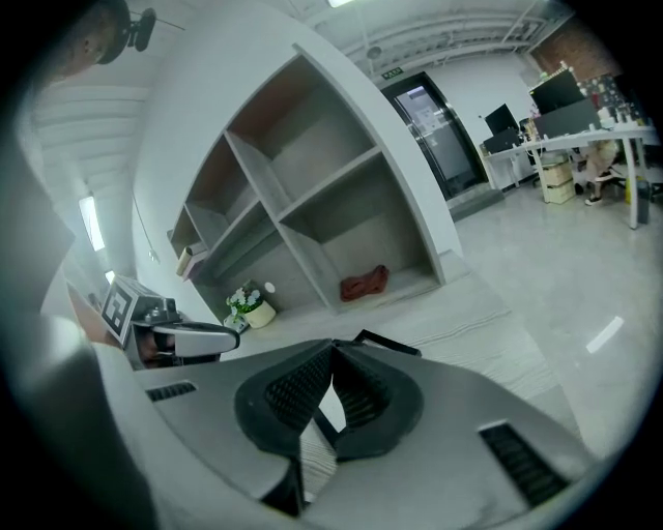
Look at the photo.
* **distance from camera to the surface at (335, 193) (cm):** 39.5
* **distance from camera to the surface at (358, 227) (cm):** 41.5
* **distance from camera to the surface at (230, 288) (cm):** 71.5
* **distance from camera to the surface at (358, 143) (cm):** 32.5
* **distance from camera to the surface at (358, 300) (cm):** 40.0
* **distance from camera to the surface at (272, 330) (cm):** 51.3
